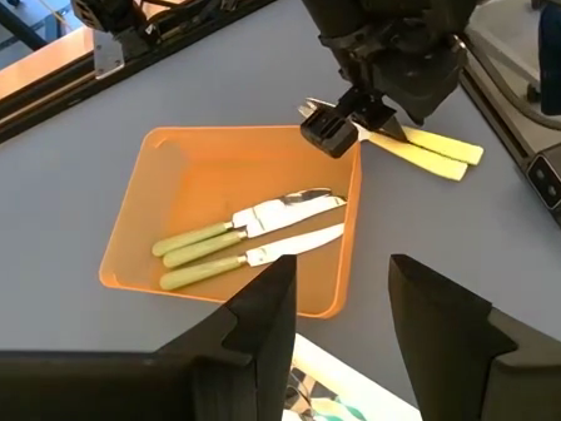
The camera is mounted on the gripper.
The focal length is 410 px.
Q1. Required end-effector translation to the pale green handle @ (182,277)? [inches] No need to be exact.
A1. 6 left / 7 down / 12 forward

Q2. How far left/right must the TCP travel to sit in line with the orange tray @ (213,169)? [inches] No need to be exact.
A2. 5 left

Q3. Does the blade @ (302,243) lie on the left-hand or right-hand side of the gripper?
A3. left

Q4. How far ahead of the fingertips is the blade @ (302,243), measured along the gripper's pointing direction? [inches] No need to be exact. Digits only.
A4. 12

